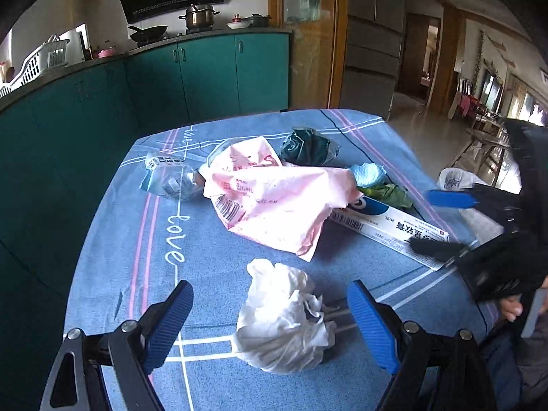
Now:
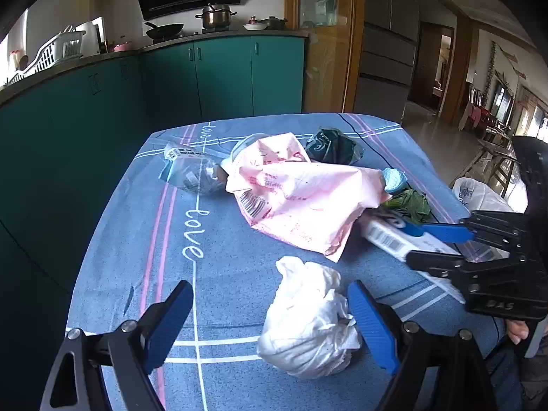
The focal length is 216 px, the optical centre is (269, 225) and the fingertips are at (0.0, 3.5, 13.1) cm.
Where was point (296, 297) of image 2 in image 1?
[266, 298]
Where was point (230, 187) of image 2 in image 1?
[207, 192]
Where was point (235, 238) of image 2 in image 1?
[214, 242]
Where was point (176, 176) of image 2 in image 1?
[156, 185]
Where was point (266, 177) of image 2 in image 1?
[238, 183]
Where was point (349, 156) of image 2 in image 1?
[323, 155]
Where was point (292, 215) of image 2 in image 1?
[266, 218]
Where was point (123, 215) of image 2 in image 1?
[110, 224]
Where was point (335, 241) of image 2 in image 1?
[305, 241]
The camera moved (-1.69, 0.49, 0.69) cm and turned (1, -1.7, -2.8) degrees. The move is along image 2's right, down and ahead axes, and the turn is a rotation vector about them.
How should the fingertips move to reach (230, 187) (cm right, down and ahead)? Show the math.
In image 1: (207, 192)
Lens distortion: too large to triangulate
Depth: about 19.2 cm
Right of the camera = (x - centre x) * depth / focal length = (230 - 269) * 19.2 / 216 = -3.5 cm
Down from the camera = (y - centre y) * depth / focal length = (187 - 225) * 19.2 / 216 = -3.4 cm
Offset = (right, down, depth) - fingertips = (-3.5, -3.4, 19.2) - (0.0, 3.5, 13.1) = (-3.5, -6.9, 6.1) cm
If I closed now, would that point be between the fingertips? no
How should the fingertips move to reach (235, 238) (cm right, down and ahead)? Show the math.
In image 1: (214, 242)
Lens distortion: too large to triangulate
Depth: about 19.8 cm
Right of the camera = (x - centre x) * depth / focal length = (235 - 269) * 19.8 / 216 = -3.1 cm
Down from the camera = (y - centre y) * depth / focal length = (238 - 225) * 19.8 / 216 = 1.2 cm
Offset = (right, down, depth) - fingertips = (-3.1, 1.2, 19.8) - (0.0, 3.5, 13.1) = (-3.1, -2.3, 6.7) cm
If I closed now, would that point be between the fingertips? no
